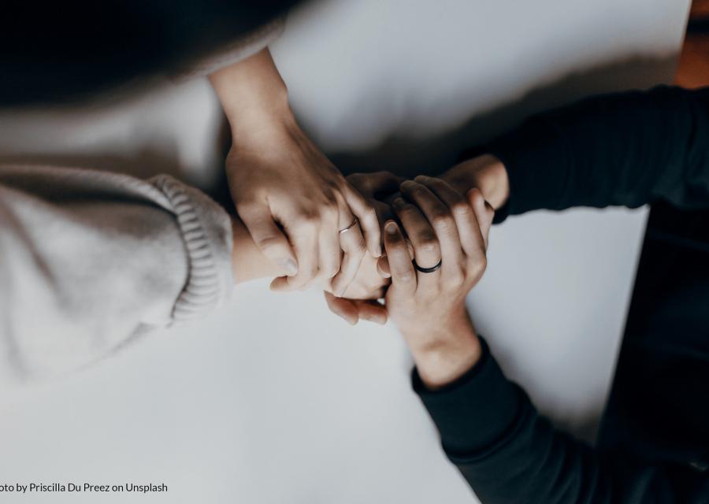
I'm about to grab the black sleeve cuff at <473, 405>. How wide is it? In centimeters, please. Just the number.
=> 9.0
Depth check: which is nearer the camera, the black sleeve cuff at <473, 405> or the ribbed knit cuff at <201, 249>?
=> ribbed knit cuff
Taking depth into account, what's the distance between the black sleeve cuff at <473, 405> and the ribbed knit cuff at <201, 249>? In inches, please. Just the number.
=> 13.5
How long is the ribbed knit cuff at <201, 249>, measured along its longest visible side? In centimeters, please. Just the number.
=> 9.4
